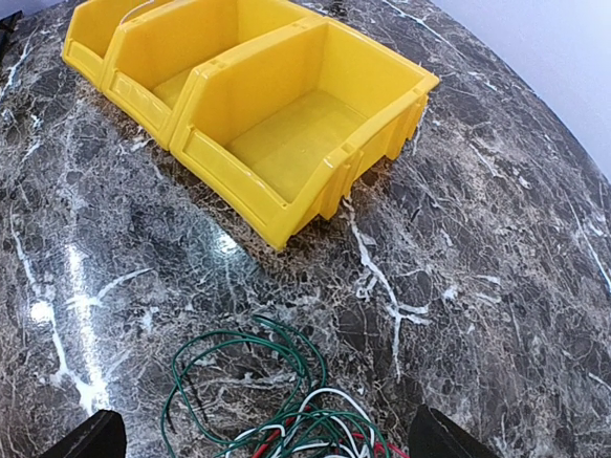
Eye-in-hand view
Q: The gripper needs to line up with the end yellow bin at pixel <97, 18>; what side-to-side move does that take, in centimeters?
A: Estimate: 19.5 cm to the left.
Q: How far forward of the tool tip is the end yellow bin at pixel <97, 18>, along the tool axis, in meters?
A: The end yellow bin at pixel <97, 18> is 0.344 m ahead.
